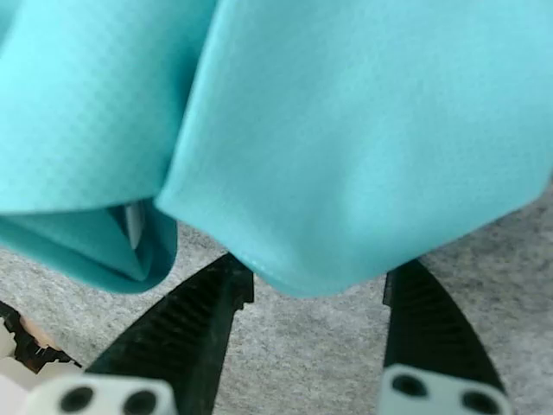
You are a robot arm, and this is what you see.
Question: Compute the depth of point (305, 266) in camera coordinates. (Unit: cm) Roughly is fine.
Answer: Along the camera's viewing axis, point (305, 266) is 10 centimetres out.

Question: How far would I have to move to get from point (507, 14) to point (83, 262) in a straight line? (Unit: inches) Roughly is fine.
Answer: From point (507, 14) to point (83, 262) it is 4 inches.

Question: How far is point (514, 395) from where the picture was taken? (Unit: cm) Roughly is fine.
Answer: From where the picture was taken, point (514, 395) is about 14 centimetres away.

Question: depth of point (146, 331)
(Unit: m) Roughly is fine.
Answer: Measured from the camera, point (146, 331) is 0.09 metres away.

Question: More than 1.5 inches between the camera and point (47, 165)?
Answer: Yes

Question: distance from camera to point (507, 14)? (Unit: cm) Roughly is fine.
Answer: The depth of point (507, 14) is 7 centimetres.

